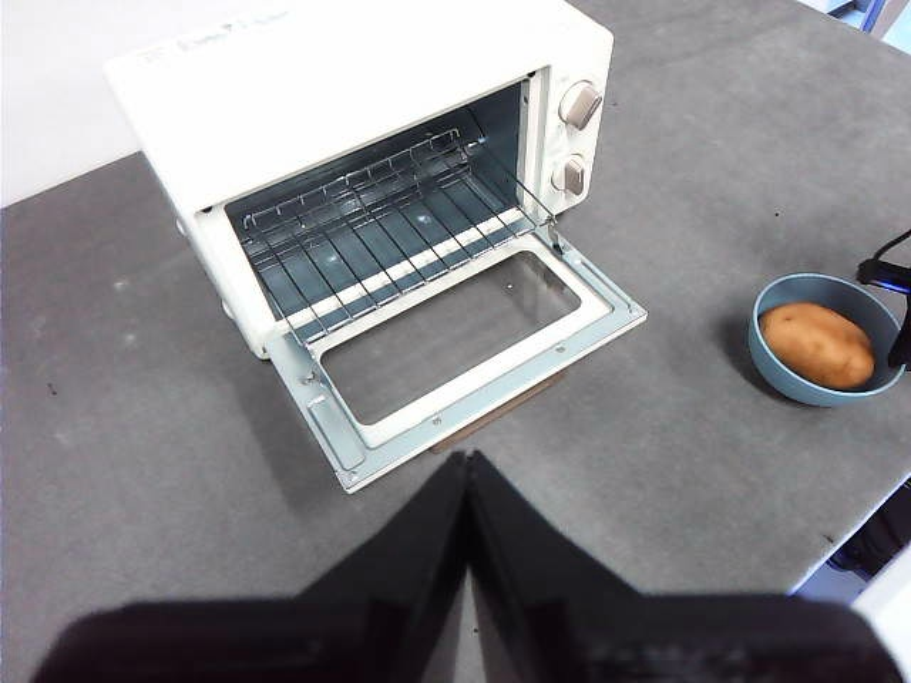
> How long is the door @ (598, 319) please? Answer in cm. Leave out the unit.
28.7
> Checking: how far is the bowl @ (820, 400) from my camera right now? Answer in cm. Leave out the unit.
51.7
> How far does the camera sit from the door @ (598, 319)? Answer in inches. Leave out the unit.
21.8
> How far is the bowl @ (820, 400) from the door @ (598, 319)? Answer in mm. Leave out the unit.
185
